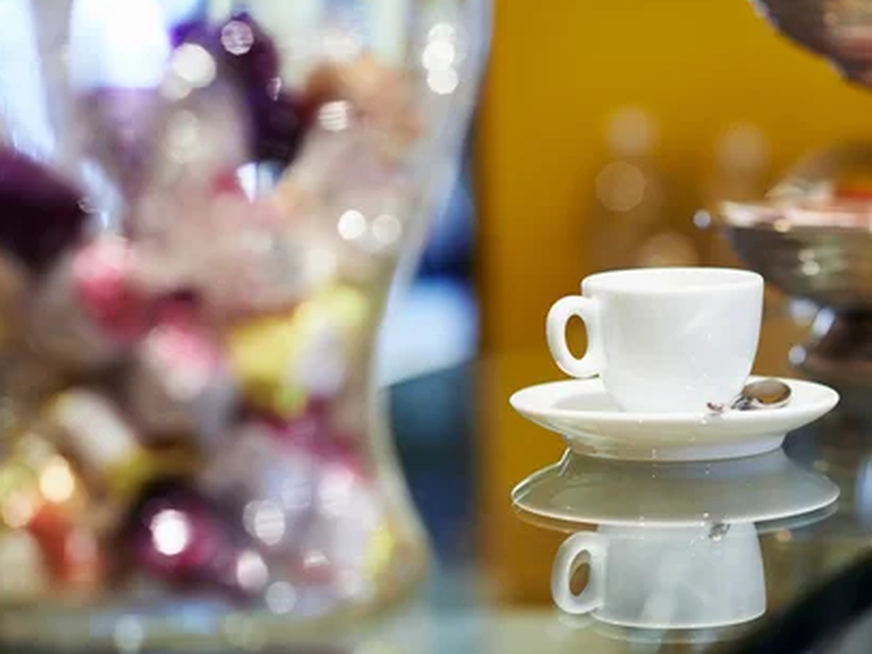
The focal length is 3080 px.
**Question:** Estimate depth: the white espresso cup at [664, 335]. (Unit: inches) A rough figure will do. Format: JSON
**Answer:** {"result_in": 43}

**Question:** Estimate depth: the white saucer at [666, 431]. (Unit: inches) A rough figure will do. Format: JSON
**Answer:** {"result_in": 43}

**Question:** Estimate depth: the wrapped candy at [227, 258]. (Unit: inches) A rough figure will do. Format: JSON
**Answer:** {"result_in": 36}

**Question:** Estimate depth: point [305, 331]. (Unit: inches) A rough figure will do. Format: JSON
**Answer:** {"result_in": 37}

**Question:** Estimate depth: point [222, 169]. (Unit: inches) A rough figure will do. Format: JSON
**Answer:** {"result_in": 37}

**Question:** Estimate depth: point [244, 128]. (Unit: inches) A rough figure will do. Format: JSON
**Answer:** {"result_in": 37}

